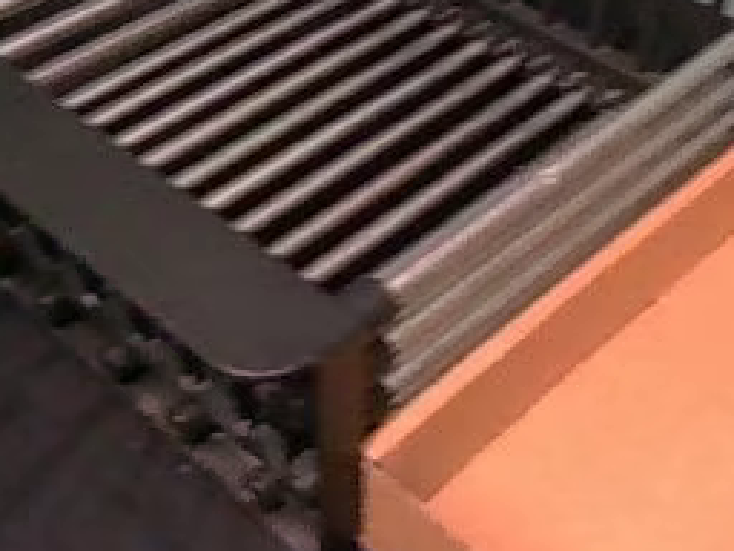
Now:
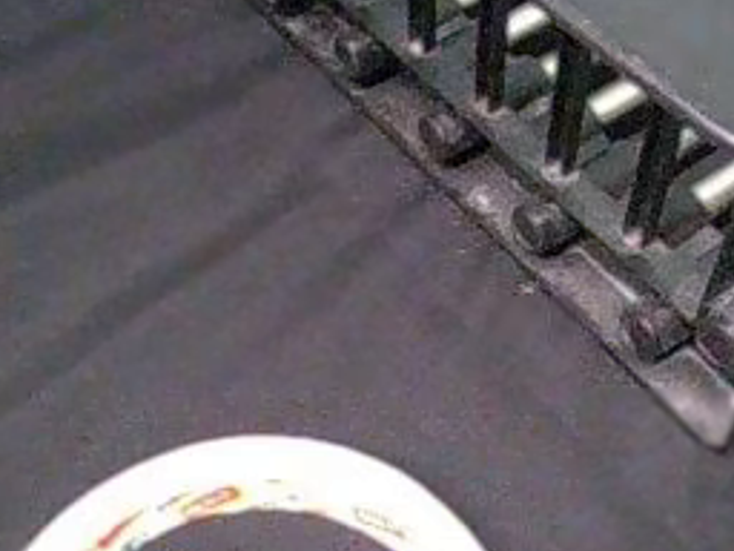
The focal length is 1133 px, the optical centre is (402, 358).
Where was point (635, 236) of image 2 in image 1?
[244, 424]
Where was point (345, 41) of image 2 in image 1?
[42, 295]
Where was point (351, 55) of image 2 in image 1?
[47, 305]
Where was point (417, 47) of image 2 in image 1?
[93, 298]
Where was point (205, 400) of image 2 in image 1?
out of view
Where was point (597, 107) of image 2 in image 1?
hidden
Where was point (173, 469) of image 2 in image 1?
out of view
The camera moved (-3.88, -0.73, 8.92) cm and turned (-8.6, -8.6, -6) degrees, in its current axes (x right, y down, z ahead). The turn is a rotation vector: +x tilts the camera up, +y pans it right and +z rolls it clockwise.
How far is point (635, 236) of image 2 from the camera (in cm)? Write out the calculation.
Same point in image 1: (244, 424)
Lens distortion: small
Corrected for the turn = (244, 424) rotated by (8.6, 8.6, 6) degrees = (418, 246)
Parallax in x = 418 - 635 = -217 px
Pixels from centre = 418 - 402 = 16 px
Depth = (focal length * move right - pixels from centre * move ahead) / parallax = (1133 * (-3.88) - 16 * 8.92) / (-217) = (-4396.04 - 142.72) / (-217) = -4538.76 / (-217) = 20.9 cm
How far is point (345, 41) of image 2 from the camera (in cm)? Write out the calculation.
Same point in image 1: (42, 295)
Lens distortion: small
Corrected for the turn = (42, 295) rotated by (8.6, 8.6, 6) degrees = (233, 99)
Parallax in x = 233 - 345 = -112 px
Pixels from centre = 233 - 402 = -169 px
Depth = (focal length * move right - pixels from centre * move ahead) / parallax = (1133 * (-3.88) - (-169) * 8.92) / (-112) = (-4396.04 - (-1507.48)) / (-112) = -2888.56 / (-112) = 25.8 cm
